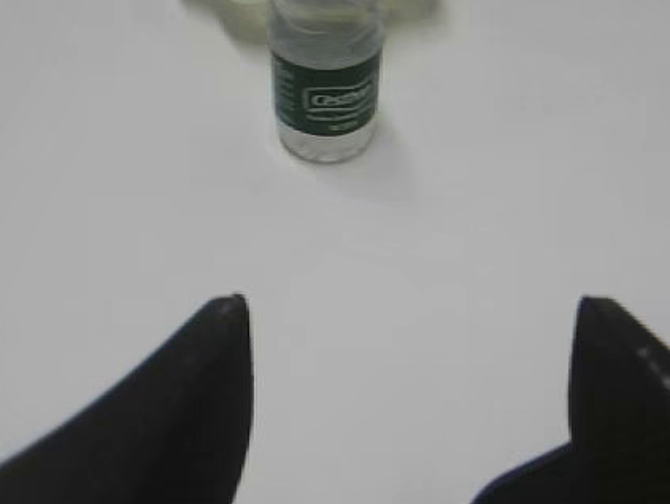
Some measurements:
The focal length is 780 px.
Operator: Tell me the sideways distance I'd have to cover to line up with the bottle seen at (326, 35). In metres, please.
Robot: left 0.038
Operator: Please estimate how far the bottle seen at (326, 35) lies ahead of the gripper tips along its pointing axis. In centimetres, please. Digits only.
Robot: 28.8
